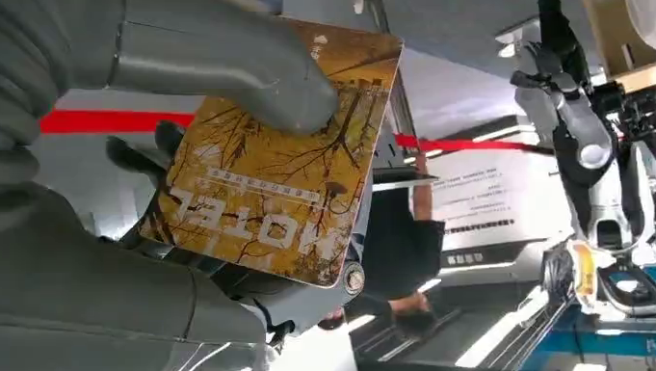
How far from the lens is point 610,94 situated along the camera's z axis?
1.575 metres

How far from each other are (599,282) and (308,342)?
2.406 metres

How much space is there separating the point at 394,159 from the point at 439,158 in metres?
6.868

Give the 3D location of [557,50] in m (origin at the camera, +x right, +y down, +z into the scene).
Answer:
(0.888, -0.524, 1.608)

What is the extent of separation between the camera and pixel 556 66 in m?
1.540

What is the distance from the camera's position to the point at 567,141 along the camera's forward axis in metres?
1.584

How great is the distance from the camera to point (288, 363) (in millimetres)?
3330

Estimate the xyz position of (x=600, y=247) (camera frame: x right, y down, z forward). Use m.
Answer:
(0.999, 0.226, 1.522)

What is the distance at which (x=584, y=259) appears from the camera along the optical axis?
1717 millimetres

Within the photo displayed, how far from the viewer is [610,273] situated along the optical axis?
1712mm

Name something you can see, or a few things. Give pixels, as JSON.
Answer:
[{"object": "yellow-brown printed hotel card", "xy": [278, 156]}]

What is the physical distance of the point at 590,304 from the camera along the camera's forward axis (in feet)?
5.540

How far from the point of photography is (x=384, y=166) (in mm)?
1246

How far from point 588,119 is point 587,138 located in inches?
2.64
